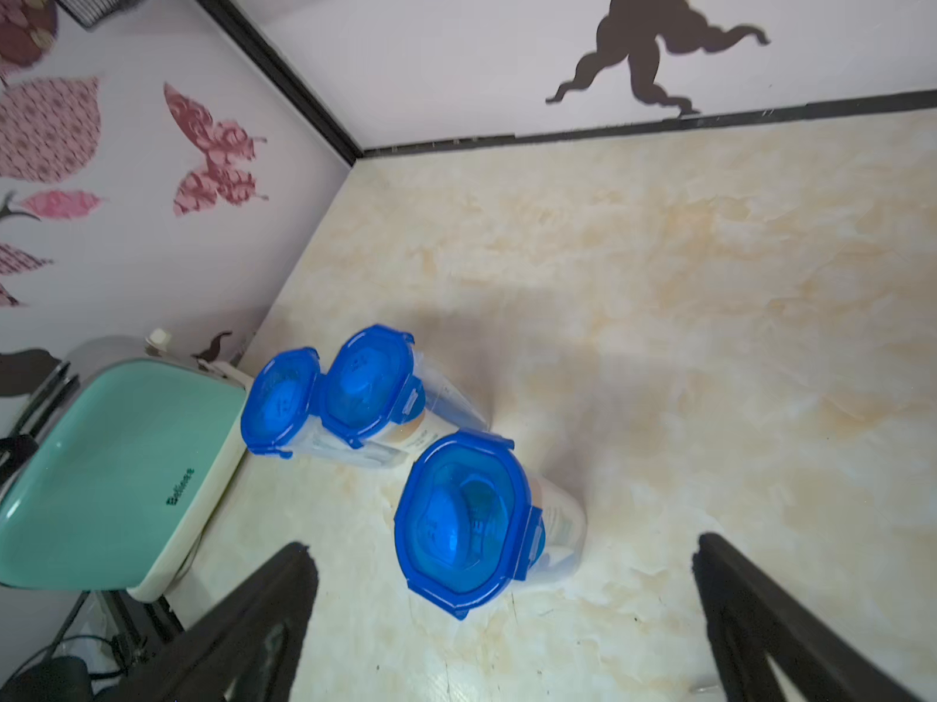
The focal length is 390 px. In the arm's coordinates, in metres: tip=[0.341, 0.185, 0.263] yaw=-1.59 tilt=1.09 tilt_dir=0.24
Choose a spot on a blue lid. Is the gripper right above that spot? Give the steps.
Blue lid: pixel (468, 518)
Going straight down, the gripper lands at: (655, 594)
Offset right in the image ≈ -0.076 m
Offset up in the image ≈ 0.032 m
Image right, in the arm's axes = (cos(yaw), sin(yaw)) = (cos(-1.59), sin(-1.59)) = (-0.019, -1.000)
Image up, in the arm's axes = (-sin(yaw), cos(yaw)) = (1.000, -0.019)
Move = offset right · image right + offset up · image up = -0.076 · (-0.019, -1.000) + 0.032 · (1.000, -0.019) = (0.033, 0.075) m
New position = tip + move = (0.341, 0.185) + (0.033, 0.075) = (0.374, 0.260) m
Length of the move = √(0.033² + 0.075²) = 0.082 m
Lined up (within 0.02 m)? 0.082 ≥ 0.02, so no
